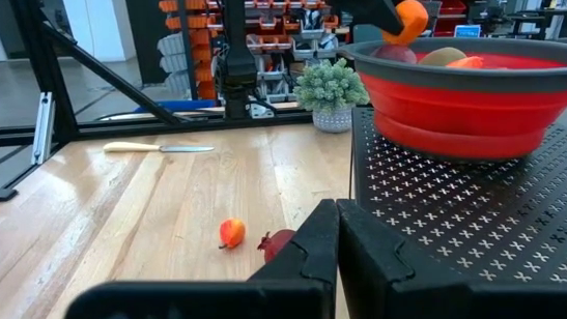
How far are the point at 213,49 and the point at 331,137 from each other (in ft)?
7.116

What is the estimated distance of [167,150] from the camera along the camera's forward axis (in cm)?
66.5

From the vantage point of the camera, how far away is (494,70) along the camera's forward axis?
0.193 m

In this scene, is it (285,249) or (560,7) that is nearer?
(285,249)

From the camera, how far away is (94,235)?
1.408ft

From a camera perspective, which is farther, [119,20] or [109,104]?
[119,20]

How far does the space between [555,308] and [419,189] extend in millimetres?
210

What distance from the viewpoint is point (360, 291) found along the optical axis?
76mm

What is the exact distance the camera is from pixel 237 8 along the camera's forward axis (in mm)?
656

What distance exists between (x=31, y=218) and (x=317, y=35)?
2061 mm

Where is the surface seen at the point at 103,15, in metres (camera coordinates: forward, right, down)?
(4.768, -2.524, -2.031)

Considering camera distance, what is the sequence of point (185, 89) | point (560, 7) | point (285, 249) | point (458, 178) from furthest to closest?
point (560, 7)
point (185, 89)
point (458, 178)
point (285, 249)

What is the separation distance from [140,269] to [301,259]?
1.169ft

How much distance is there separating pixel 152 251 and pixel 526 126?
1.268 feet

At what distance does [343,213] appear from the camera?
0.092 m

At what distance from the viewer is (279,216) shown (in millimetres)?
446

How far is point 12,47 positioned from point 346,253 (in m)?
6.525

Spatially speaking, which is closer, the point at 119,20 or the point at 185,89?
the point at 185,89

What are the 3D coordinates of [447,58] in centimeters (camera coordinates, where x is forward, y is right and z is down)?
(29.5, 14.9, -9.2)

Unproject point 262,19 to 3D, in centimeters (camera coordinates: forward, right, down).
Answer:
(225.3, -13.7, -94.9)

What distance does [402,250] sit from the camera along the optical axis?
0.069 metres

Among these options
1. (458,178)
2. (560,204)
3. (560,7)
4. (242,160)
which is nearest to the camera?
(560,204)

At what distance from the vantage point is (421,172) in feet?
0.827
